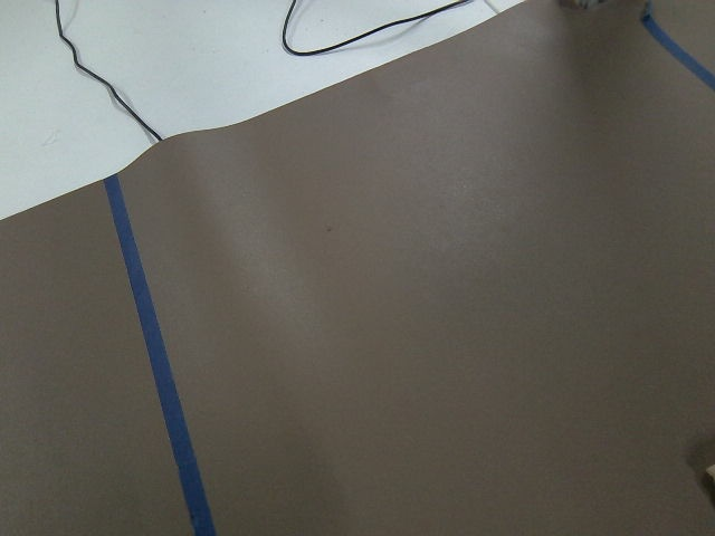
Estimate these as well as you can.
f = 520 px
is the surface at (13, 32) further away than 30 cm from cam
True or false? True
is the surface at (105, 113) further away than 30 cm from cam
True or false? True
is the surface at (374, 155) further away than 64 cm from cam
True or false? False
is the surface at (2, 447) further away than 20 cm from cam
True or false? True
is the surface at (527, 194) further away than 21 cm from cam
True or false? True
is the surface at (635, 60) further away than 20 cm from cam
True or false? True
